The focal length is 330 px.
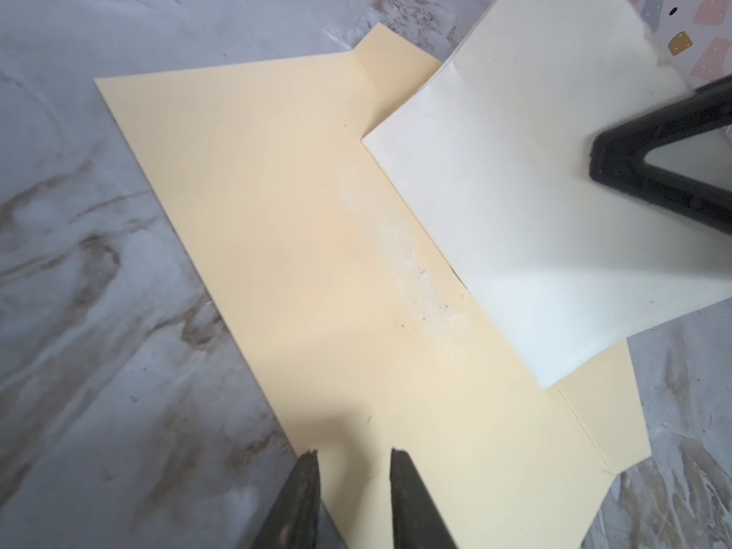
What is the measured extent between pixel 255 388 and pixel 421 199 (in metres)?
0.099

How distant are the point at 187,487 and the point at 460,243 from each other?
127 millimetres

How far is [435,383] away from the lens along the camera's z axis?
125mm

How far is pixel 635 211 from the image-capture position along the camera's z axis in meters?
0.125

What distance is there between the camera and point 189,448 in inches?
3.35

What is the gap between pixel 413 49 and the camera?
19.0 cm

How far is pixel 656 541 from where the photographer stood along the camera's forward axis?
5.97 inches

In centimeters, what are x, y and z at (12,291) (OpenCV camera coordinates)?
(-8.8, 0.4, 8.0)

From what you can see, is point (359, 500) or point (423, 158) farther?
point (423, 158)

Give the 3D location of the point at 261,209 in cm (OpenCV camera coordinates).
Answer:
(-3.7, -2.1, 11.7)

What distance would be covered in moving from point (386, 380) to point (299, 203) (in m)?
0.068

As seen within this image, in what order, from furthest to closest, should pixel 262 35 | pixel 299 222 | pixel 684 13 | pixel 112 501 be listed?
pixel 684 13
pixel 262 35
pixel 299 222
pixel 112 501

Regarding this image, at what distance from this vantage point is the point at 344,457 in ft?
0.332

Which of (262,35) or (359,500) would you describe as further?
(262,35)

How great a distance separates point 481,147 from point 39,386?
159 millimetres

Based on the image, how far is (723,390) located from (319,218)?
0.933 ft

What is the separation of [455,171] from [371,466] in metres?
0.112

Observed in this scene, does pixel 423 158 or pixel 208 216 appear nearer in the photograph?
pixel 208 216

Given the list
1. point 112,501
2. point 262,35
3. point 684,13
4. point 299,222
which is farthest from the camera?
point 684,13

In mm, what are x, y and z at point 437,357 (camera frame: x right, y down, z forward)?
(28, 31, 129)

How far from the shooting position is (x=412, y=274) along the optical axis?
137mm

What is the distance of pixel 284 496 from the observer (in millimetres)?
74

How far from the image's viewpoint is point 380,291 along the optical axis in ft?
0.417
